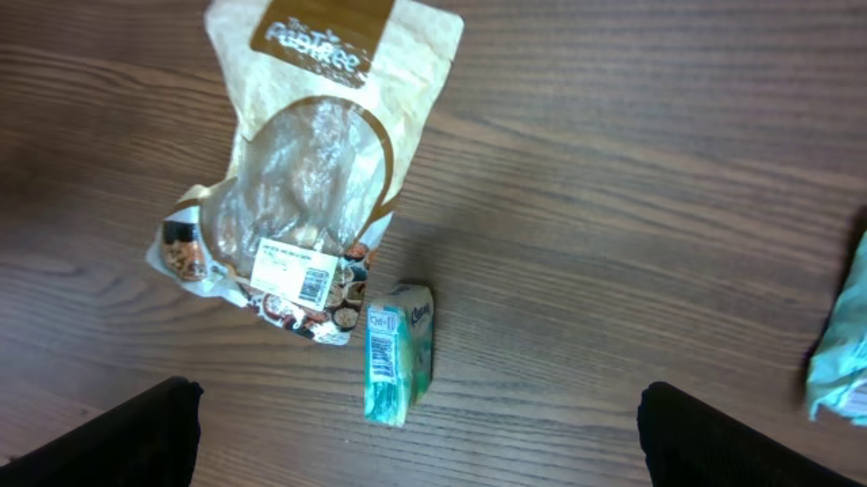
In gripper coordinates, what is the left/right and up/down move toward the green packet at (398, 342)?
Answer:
Move 2 cm to the left and 8 cm down.
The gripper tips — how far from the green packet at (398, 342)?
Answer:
Around 15 cm, I'd say.
